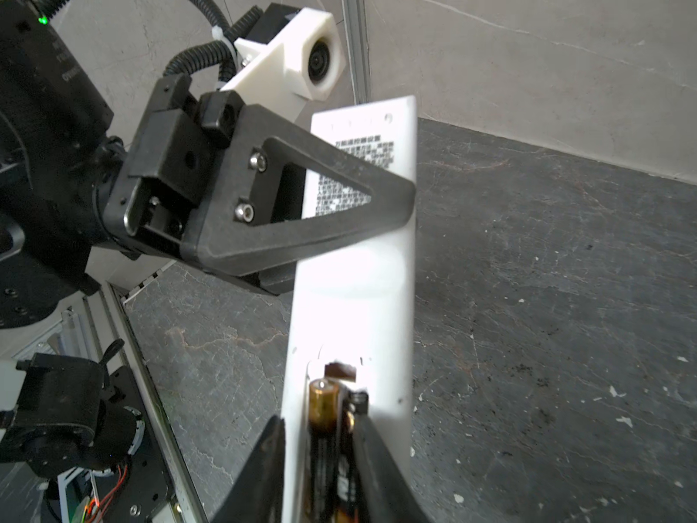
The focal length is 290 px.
[request] Where along the depth axis is the surface at (645, 224), counting from the camera, in mm? Roughly is fine. Spell it out.
[reply] Four hundred twenty-one millimetres
[request] Where along the depth axis is the surface at (346, 268), counting from the camera, in mm? Roughly is fine. Spell it out.
[reply] One hundred sixteen millimetres
[request] Where along the depth axis is the surface at (17, 99), counting from the camera, in mm? Roughly is fine. Spell it out.
[reply] One hundred eleven millimetres
[request] Where along the depth axis is the battery at (322, 405), counting from the camera, in mm? Roughly is fine. Spell it out.
[reply] Ninety-one millimetres
[request] Where along the depth axis is the surface at (550, 113), counting from the camera, in mm? Roughly is fine. Spell it out.
[reply] Five hundred thirty-five millimetres
[request] Where along the depth axis is the surface at (308, 506), counting from the camera, in mm? Roughly is fine. Spell it out.
[reply] Fifty-nine millimetres
[request] What's the distance from my viewpoint to the surface at (31, 120), in mm? Roughly is fine. Spell it out.
[reply] One hundred sixteen millimetres
